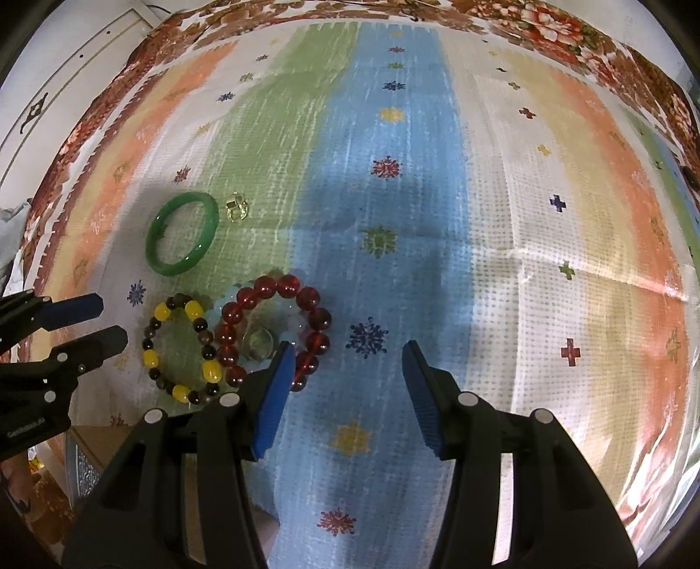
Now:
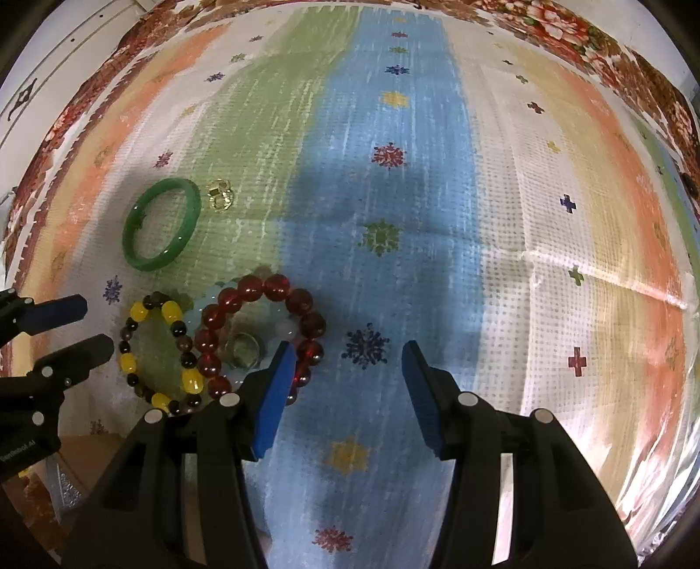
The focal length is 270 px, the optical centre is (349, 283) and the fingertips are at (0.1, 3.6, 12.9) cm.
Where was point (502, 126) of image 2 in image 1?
[492, 134]
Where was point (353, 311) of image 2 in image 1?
[355, 306]
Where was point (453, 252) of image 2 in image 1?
[444, 252]
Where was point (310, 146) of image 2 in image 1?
[316, 161]
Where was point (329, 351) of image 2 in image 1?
[335, 342]
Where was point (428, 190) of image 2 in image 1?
[422, 197]
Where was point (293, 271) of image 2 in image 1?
[302, 273]
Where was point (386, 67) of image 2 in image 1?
[383, 83]
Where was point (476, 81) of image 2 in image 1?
[469, 91]
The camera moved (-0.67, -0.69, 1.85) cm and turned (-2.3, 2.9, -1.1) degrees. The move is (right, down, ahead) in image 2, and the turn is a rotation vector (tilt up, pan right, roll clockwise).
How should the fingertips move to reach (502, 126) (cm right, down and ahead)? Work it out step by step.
Match in image 1: (492, 134)
Lens distortion: too large to triangulate
Depth ≈ 16.6 cm
Right of the camera ≈ 12.4 cm
Down from the camera ≈ -12.8 cm
Offset = (right, down, depth) - fingertips = (12.4, -12.8, 16.6) - (0.1, 3.6, 12.9) = (12.3, -16.4, 3.7) cm
Between the fingers? no
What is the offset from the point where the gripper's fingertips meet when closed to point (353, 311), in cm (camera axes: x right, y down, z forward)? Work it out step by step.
Match in image 1: (355, 306)
Lens distortion: small
Corrected for the turn = (355, 306) rotated by (2.3, -2.9, 1.1) degrees = (341, 295)
Disparity in y = 295 - 311 = -16 px
Pixels from centre = 295 - 283 = 12 px
Depth = (focal length × move down - pixels from centre × move ahead) / disparity = (270 × (-0.69) - 12 × 1.85) / (-16) = (-186.3 - 22.2) / (-16) = -208.5 / (-16) = 13.0 cm
Right of the camera = (x - centre x) × depth / focal length = (353 - 349) × 13.0 / 270 = 0.2 cm
Down from the camera = (y - centre y) × depth / focal length = (311 - 283) × 13.0 / 270 = 1.3 cm
Offset = (right, down, depth) - fingertips = (0.2, 1.3, 13.0) - (0.1, 3.6, 12.9) = (0.1, -2.3, 0.1) cm
Between the fingers? no
